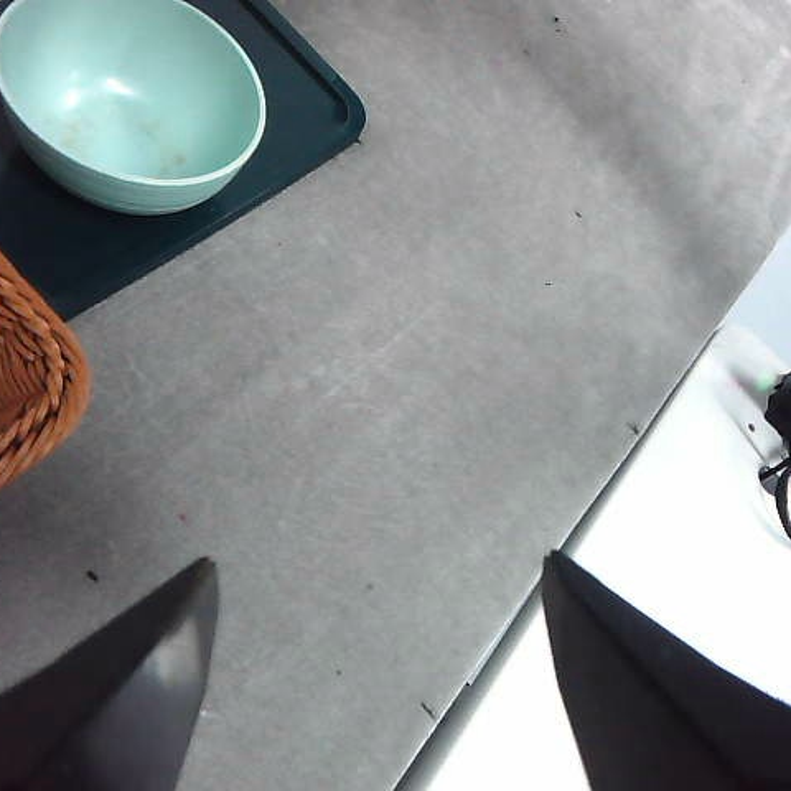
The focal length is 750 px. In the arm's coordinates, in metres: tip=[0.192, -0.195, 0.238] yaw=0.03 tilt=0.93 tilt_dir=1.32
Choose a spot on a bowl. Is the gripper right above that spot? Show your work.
Bowl: at (127, 99)
Where the gripper would land: (200, 725)
Offset right in the picture ≈ -0.077 m
Offset up in the picture ≈ 0.300 m
Picture right, in the arm's axes = (cos(yaw), sin(yaw)) = (cos(0.03), sin(0.03)) = (1.000, 0.030)
Picture up, in the arm's axes = (-sin(yaw), cos(yaw)) = (-0.030, 1.000)
Move = offset right × picture right + offset up × picture up = -0.077 × (1.000, 0.030) + 0.300 × (-0.030, 1.000) = (-0.086, 0.298) m
Target = tip + move = (0.192, -0.195) + (-0.086, 0.298) = (0.106, 0.103) m
Distance to move = √((-0.086)² + 0.298²) = 0.310 m
Lined up (within 0.02 m)? 0.310 ≥ 0.02, so no
